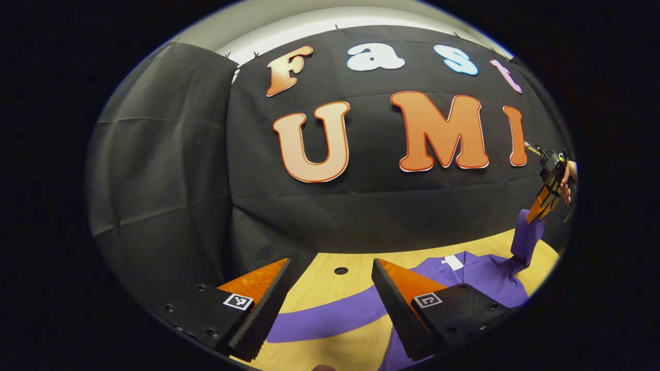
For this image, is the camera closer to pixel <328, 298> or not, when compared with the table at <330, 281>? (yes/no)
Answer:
yes
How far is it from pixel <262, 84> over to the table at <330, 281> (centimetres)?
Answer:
107.0 centimetres
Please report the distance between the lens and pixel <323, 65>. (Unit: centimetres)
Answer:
53.5 centimetres
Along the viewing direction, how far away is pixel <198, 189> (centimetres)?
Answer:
55.5 centimetres
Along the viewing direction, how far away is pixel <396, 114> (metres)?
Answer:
0.490 metres
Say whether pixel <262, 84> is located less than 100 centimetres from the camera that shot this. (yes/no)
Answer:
yes
